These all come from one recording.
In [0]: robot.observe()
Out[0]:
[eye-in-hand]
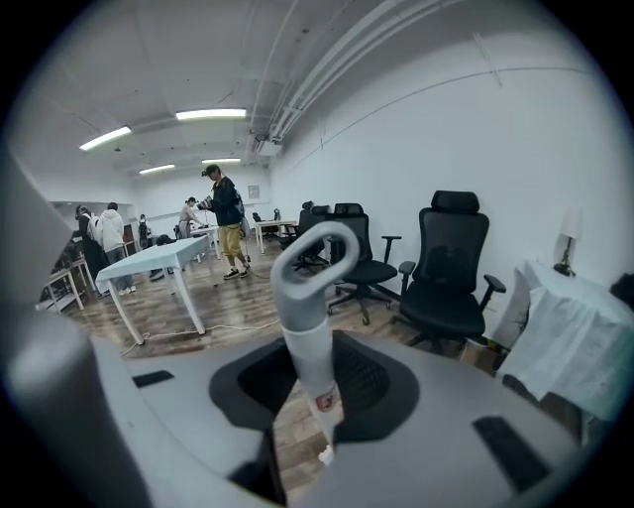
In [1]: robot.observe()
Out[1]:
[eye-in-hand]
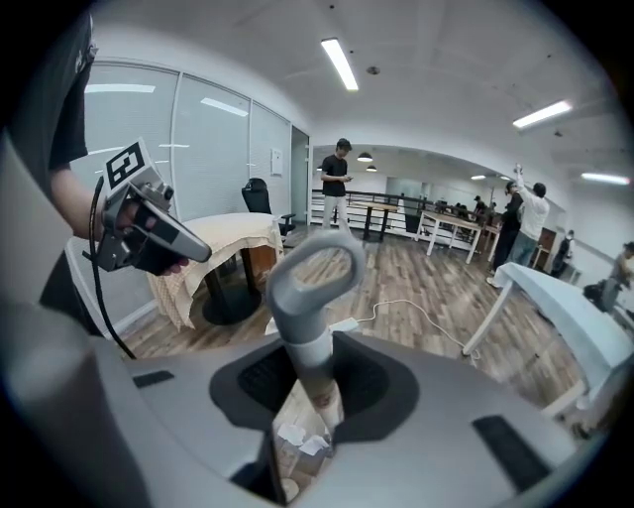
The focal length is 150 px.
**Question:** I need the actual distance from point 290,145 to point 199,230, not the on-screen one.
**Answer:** 8.9 ft

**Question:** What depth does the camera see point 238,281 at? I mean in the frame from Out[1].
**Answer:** 5.2 ft

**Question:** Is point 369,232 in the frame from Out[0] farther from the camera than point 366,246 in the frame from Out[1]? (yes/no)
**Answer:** no

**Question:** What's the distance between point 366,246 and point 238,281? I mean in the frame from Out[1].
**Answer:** 7.2 ft

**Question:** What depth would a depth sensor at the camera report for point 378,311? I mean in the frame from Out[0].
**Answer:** 4.6 ft

